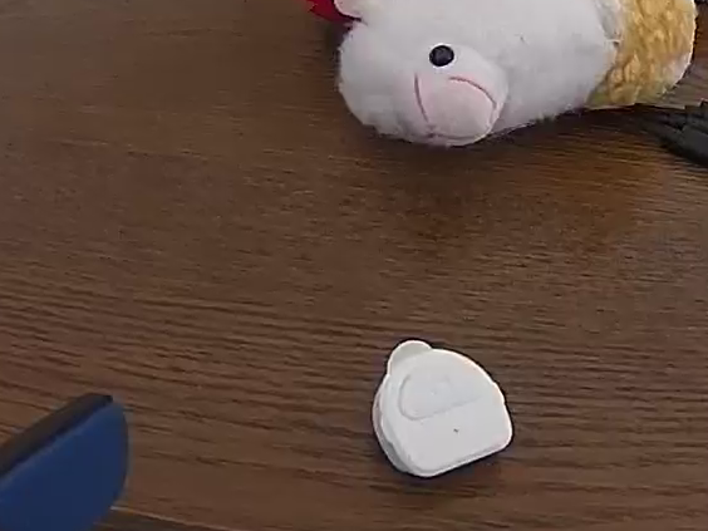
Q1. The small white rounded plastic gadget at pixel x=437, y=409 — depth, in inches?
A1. 7.7 in

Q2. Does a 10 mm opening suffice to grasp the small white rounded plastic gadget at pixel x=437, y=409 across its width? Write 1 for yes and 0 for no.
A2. 0

